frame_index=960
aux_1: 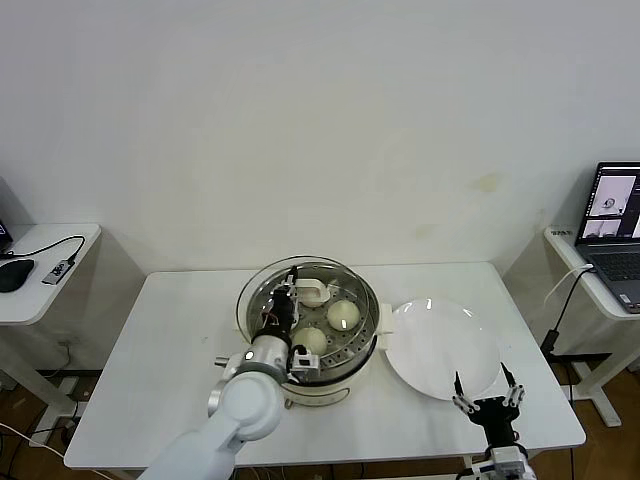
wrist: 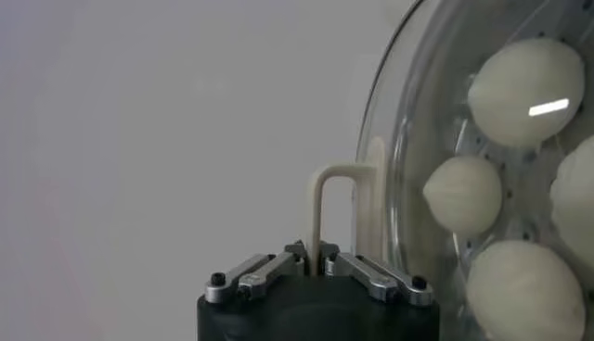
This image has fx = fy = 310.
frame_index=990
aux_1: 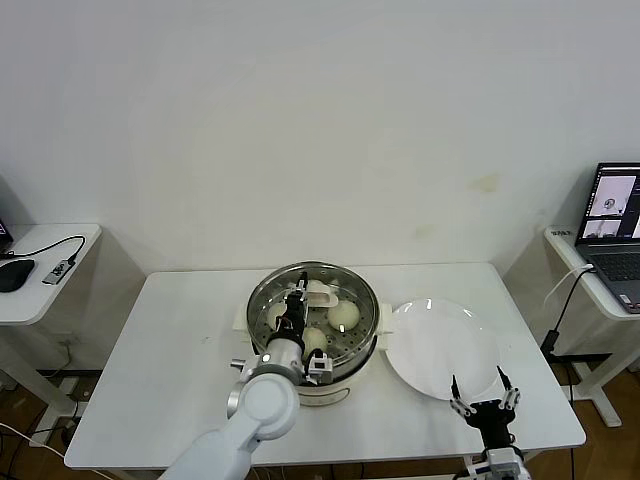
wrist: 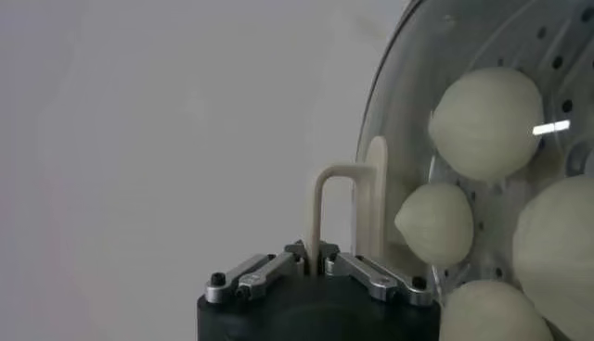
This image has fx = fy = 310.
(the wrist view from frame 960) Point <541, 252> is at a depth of 19.4 cm.
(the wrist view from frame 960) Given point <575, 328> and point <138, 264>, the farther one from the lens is point <138, 264>.
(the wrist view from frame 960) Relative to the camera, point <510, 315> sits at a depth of 17.3 cm.
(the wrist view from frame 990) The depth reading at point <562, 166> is 17.8 cm.
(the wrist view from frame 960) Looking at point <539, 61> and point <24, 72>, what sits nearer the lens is point <539, 61>.
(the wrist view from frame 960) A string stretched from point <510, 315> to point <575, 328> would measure 3.0 cm.
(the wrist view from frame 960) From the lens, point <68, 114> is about 53.4 cm away.
